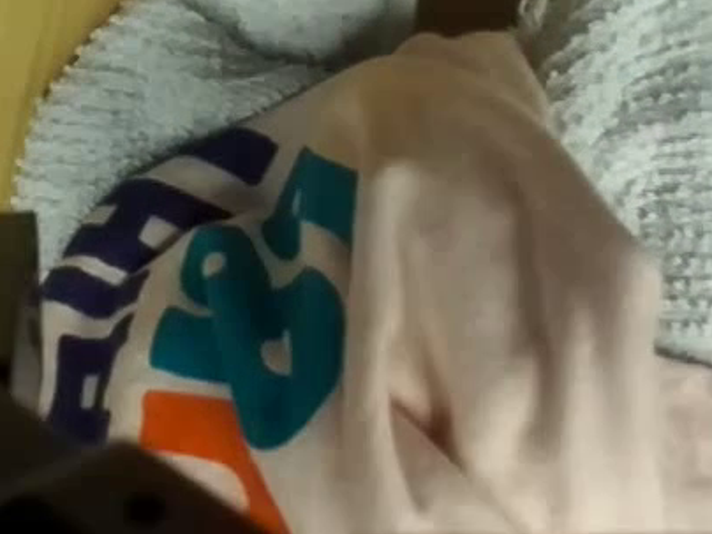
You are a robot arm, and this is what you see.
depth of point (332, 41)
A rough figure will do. ~29 cm
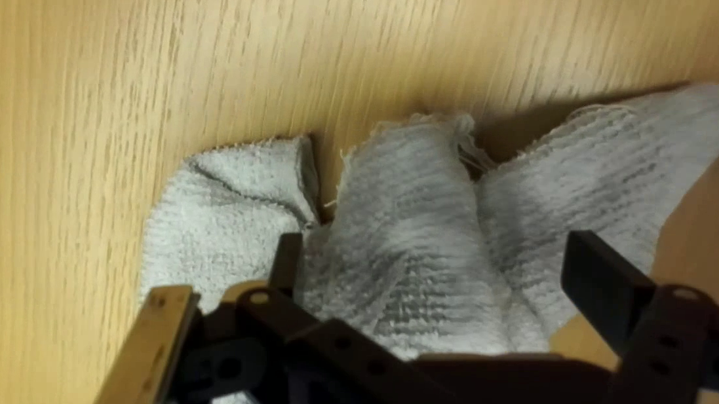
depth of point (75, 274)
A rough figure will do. ~25 cm
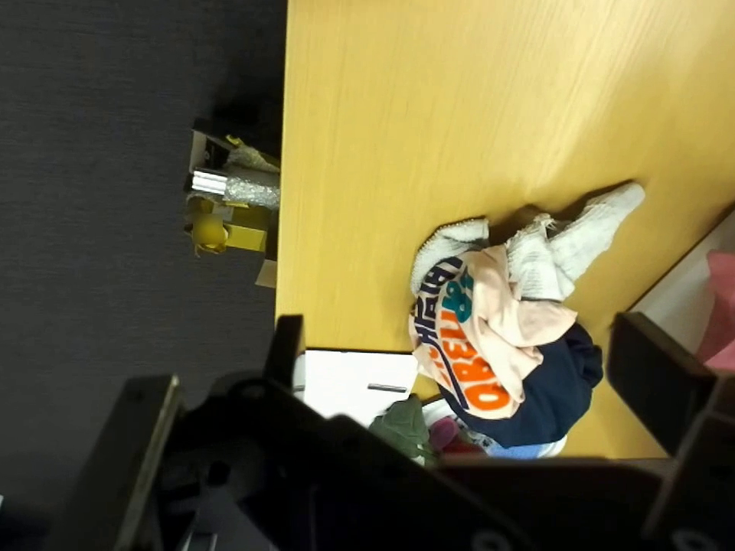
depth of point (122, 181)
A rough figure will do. ~144 cm
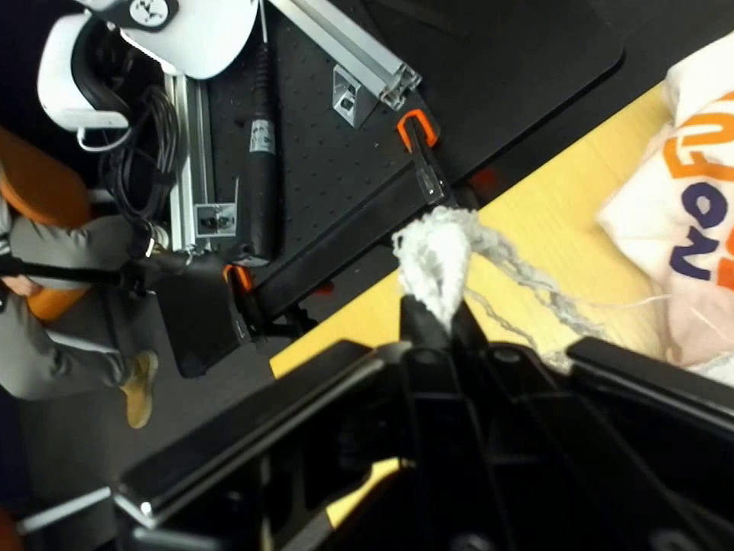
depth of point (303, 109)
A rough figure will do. ~64 cm
